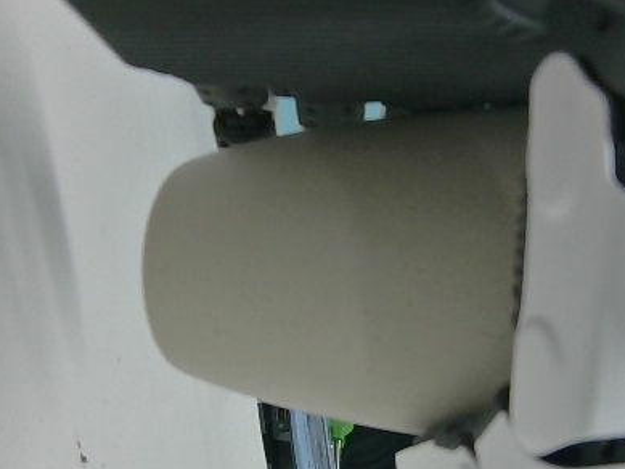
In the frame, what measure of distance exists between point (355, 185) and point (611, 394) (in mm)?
58

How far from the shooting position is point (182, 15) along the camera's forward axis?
0.096m

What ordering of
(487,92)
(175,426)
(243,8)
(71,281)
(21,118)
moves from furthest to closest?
(175,426)
(71,281)
(21,118)
(487,92)
(243,8)

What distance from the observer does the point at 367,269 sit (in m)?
0.128

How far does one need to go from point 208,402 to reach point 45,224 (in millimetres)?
217

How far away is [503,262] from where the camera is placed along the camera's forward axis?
0.117 m

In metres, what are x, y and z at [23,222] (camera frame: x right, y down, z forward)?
(-0.095, -0.004, 0.248)

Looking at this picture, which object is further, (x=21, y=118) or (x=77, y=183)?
(x=77, y=183)

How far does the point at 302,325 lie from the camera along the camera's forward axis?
136 millimetres

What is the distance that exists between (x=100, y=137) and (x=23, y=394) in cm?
12.7

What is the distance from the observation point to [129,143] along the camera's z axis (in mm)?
358

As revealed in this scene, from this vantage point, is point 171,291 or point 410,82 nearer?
point 410,82

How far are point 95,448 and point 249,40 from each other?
22.9 centimetres

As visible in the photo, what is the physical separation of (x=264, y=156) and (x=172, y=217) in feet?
0.079

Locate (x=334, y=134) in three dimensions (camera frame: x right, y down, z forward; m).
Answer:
(0.004, -0.019, 0.144)

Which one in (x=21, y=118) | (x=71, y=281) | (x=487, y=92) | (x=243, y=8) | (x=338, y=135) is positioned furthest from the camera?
(x=71, y=281)

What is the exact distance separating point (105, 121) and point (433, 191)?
0.237 meters

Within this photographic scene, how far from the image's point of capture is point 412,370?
125 mm

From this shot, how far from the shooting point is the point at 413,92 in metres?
0.117

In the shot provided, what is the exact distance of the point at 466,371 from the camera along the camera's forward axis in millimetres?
121

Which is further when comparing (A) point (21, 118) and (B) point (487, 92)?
(A) point (21, 118)

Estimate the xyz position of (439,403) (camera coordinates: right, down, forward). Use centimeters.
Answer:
(2.2, 2.9, 12.6)

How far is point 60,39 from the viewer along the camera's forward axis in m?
0.292
